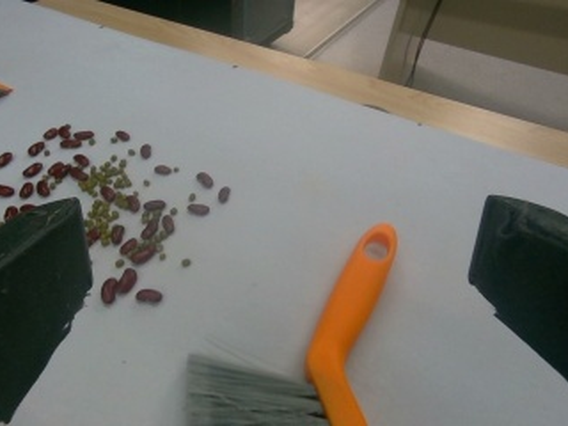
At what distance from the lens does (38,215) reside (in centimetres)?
7.1

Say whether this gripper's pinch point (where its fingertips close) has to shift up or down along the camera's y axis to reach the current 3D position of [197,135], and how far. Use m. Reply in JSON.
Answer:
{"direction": "up", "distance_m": 0.075}

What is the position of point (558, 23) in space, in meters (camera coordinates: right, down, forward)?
(0.761, -0.528, 1.143)

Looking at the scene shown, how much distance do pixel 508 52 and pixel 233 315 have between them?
4.469 ft

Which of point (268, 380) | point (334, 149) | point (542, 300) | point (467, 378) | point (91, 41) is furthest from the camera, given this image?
point (91, 41)

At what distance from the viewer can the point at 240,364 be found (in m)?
0.195

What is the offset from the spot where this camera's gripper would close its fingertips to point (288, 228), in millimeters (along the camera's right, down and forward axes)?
(3, 2, 150)

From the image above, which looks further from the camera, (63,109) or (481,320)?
(63,109)

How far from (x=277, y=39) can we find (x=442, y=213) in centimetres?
197.2

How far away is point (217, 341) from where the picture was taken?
203 mm

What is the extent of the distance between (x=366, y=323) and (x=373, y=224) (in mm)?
78

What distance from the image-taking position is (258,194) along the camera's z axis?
283 mm

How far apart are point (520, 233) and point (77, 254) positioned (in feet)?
0.283

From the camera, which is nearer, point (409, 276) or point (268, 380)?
point (268, 380)

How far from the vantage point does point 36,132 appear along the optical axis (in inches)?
12.22

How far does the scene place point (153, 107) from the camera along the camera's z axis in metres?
0.350

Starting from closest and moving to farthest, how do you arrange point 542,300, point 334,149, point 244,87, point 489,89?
point 542,300 < point 334,149 < point 244,87 < point 489,89

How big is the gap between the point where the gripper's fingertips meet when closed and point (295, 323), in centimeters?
11.5

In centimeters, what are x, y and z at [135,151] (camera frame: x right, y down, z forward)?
(-12.1, -5.0, 30.5)

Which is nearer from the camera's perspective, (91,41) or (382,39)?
(91,41)

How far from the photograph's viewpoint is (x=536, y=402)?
201 millimetres

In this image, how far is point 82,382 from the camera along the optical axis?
0.591ft

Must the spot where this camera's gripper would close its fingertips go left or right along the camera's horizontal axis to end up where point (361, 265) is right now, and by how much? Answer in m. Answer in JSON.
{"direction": "right", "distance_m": 0.045}

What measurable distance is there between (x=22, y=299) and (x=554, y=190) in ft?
1.186

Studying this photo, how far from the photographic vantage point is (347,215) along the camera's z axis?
0.906 feet

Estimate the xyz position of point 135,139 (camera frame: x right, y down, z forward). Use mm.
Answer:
(-126, -62, 316)

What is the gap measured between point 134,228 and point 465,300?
0.695ft
